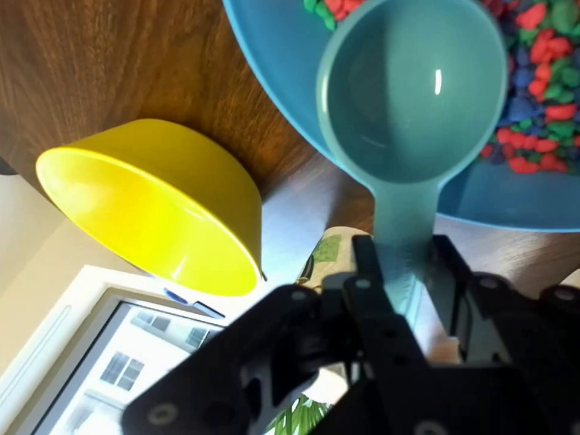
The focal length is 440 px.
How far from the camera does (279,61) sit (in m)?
0.172

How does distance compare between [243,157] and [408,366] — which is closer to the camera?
[408,366]

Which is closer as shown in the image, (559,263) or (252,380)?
(252,380)

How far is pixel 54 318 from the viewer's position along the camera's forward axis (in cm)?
148.7

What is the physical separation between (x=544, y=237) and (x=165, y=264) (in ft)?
1.029

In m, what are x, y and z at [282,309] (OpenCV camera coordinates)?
(-0.002, 0.023, 0.114)

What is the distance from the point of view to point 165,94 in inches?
12.05

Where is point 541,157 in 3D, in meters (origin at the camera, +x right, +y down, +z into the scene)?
(0.113, -0.027, 0.192)

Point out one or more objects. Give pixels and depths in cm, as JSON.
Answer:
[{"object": "empty round cup", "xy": [412, 90], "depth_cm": 15.7}]

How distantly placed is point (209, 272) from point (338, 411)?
33.3 centimetres

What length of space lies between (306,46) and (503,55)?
7.8cm

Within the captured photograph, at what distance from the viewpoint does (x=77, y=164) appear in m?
0.336

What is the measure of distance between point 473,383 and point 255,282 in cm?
25.5

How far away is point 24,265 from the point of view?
1.631 m

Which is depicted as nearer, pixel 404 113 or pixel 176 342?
pixel 404 113

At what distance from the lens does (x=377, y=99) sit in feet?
0.522

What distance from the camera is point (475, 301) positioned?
0.116m

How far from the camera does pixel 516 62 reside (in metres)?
0.166
